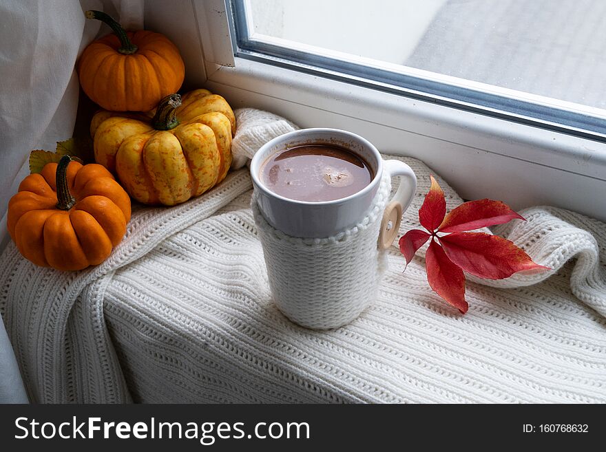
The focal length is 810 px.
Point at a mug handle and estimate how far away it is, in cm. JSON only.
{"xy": [396, 201], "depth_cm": 56.3}
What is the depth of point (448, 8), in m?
0.635
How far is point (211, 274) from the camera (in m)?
0.626
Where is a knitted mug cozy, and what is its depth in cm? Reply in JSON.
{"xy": [325, 267], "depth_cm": 53.0}
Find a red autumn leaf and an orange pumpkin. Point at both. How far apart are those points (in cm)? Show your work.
Red autumn leaf: at (463, 245), depth ≈ 59.6 cm
Orange pumpkin: at (69, 214), depth ≈ 59.5 cm
Offset across the image ≈ 29.0 cm
Depth offset = 59.6 - 59.5 = 0.1 cm
Total distance = √(offset across the image² + depth offset²) = √(29.0² + 0.1²) = 29.0 cm
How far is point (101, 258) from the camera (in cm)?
60.6
